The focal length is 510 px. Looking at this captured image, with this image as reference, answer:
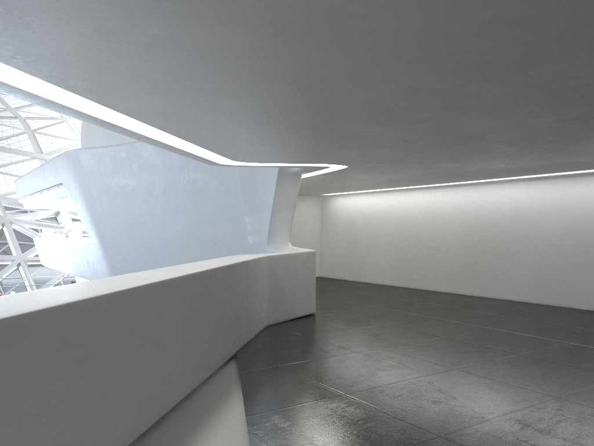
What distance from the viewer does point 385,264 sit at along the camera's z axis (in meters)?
21.1

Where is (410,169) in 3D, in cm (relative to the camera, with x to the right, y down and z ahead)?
(301, -141, 1367)

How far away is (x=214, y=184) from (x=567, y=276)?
11791mm

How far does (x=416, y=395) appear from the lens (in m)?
7.10

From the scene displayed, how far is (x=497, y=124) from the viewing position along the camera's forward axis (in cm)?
801

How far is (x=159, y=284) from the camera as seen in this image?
20.6ft

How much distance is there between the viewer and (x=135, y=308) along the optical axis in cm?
566

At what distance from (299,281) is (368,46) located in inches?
370

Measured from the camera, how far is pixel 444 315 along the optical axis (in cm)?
1364

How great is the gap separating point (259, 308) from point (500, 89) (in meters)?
7.13

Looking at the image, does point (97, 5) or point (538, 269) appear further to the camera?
point (538, 269)

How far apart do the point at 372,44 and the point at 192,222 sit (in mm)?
15442

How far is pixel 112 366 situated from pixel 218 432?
1643 millimetres

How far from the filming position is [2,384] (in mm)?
3679

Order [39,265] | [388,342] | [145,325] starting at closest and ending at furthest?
[145,325]
[388,342]
[39,265]

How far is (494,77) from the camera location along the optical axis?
5483mm

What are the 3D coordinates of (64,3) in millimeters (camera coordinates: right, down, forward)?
(-1559, -1469, 3443)

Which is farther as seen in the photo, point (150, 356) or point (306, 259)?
point (306, 259)

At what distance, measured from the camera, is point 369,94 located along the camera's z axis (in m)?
6.00

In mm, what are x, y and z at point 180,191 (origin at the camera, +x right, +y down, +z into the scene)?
(-4379, -1168, 19368)

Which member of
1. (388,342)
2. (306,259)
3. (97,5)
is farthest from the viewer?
(306,259)

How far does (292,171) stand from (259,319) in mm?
4563

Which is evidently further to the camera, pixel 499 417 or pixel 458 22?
pixel 499 417
